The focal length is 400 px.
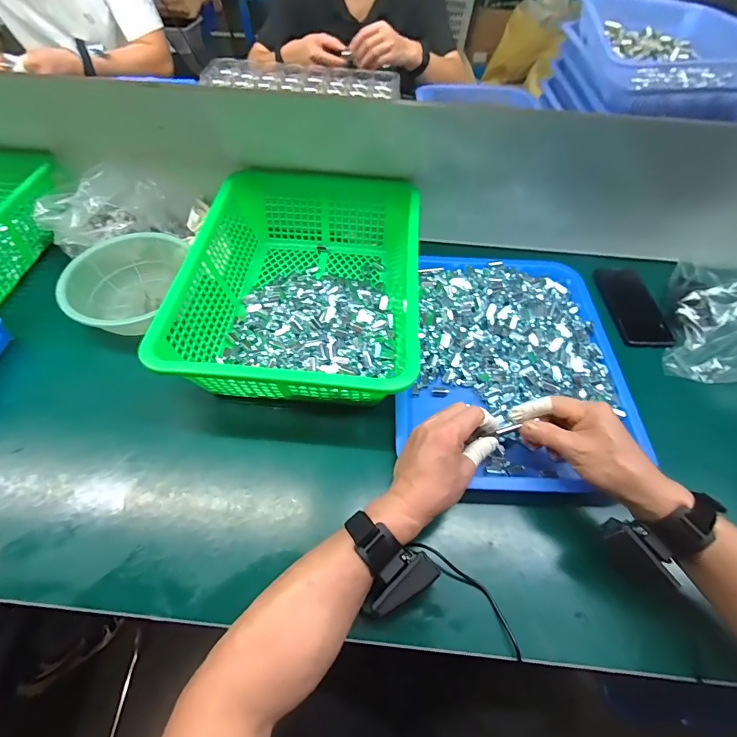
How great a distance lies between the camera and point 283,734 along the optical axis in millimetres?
415

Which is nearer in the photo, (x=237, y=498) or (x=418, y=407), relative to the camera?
(x=237, y=498)

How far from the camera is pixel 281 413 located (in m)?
0.516

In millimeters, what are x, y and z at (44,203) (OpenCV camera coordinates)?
(-484, -247, 594)

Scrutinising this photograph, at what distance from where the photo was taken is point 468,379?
546 millimetres

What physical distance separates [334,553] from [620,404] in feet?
1.291

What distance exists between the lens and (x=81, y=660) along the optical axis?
866 mm

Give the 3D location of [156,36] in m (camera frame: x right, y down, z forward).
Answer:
(-0.564, -0.884, 1.059)

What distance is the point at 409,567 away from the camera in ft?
1.258

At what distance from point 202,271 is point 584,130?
1.895 feet

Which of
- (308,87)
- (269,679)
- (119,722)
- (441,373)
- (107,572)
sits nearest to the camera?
(269,679)

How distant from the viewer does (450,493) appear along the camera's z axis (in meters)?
0.398

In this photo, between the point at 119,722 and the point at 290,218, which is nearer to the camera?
the point at 290,218

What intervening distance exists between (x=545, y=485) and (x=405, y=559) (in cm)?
17.9

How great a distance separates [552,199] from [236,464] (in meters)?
0.637

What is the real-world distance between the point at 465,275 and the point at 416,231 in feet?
0.403

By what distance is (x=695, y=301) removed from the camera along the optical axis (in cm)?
59.8

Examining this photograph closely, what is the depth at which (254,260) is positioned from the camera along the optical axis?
0.671 meters

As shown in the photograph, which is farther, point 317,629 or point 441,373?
point 441,373

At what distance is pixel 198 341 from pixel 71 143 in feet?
1.818

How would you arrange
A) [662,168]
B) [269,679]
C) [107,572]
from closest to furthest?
[269,679], [107,572], [662,168]

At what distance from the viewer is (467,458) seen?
41.8 centimetres

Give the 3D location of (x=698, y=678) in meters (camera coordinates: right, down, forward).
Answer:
(0.308, 0.290, 0.372)
